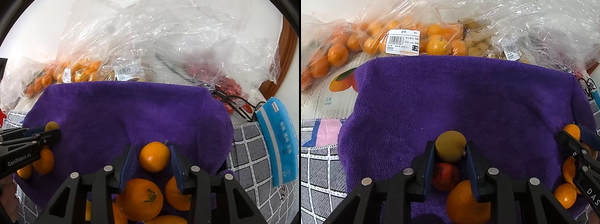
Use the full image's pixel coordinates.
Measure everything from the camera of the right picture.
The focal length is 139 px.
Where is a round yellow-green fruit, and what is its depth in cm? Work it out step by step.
Pixel: (450, 146)
Opposite edges: (447, 162), (453, 130)
Span in the image = √((453 − 447)² + (162 − 130)²) = 33 px
True span ≈ 2.8 cm
Distance from the camera = focal length × true span ÷ span in the image = 139 × 2.8 ÷ 33 = 11.8 cm
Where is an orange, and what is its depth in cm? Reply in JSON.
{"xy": [468, 204], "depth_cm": 8.0}
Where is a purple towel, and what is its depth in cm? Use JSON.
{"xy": [464, 93], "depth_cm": 15.9}
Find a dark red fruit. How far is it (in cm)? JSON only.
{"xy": [445, 176], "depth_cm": 9.9}
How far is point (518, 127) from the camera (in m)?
0.149
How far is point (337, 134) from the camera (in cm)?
11.9
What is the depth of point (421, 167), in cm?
8.1
